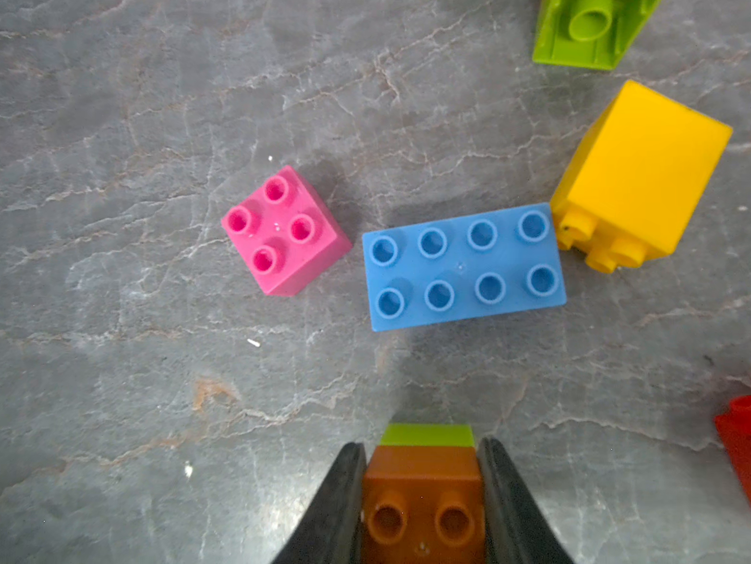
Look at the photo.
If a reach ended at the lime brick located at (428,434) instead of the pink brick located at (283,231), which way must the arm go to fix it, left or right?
left

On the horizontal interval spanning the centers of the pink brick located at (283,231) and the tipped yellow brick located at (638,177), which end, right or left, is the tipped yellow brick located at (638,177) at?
right

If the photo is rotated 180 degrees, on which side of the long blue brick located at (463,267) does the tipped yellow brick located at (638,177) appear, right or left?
left

